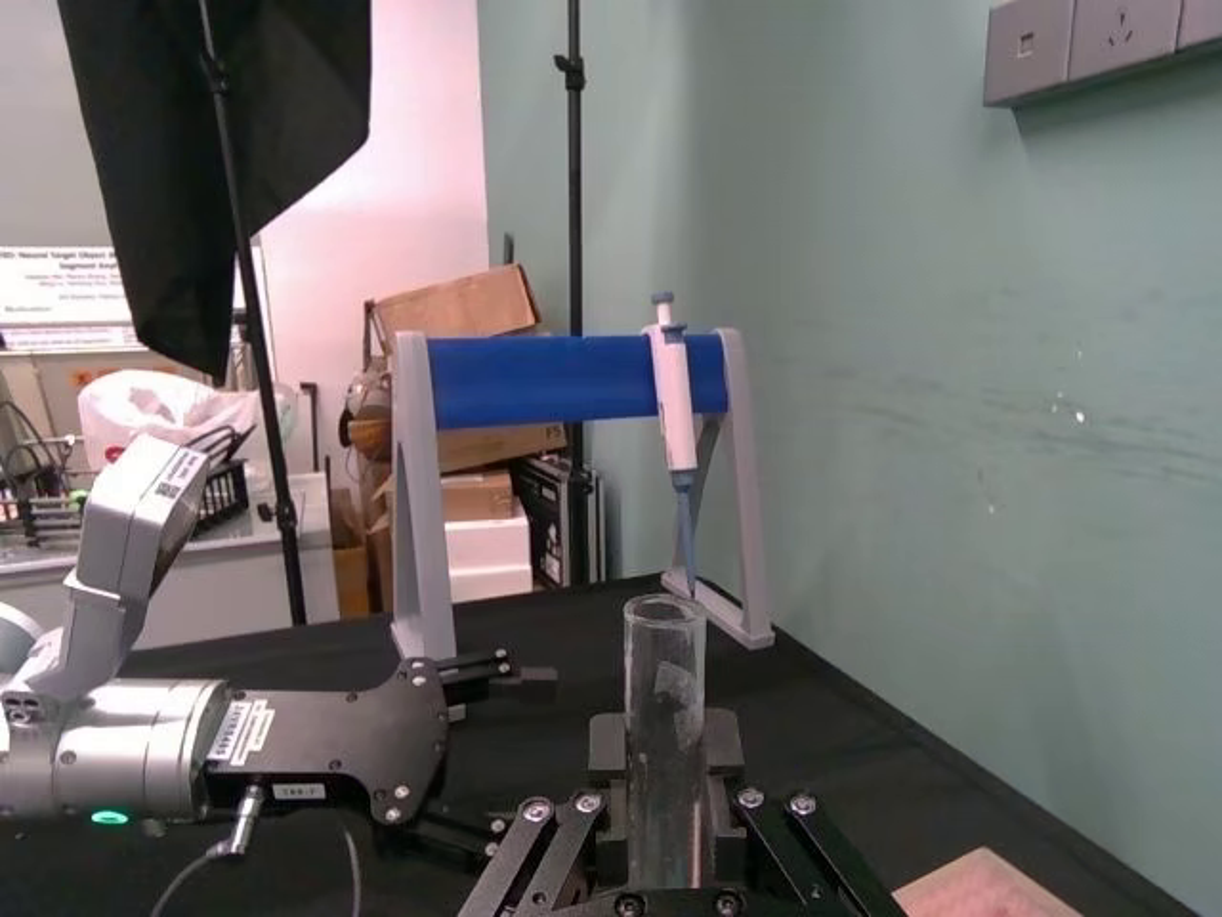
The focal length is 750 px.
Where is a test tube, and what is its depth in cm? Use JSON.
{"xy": [680, 841], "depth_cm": 15.7}
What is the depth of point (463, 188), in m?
2.552
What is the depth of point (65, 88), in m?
2.237
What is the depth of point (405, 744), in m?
0.328
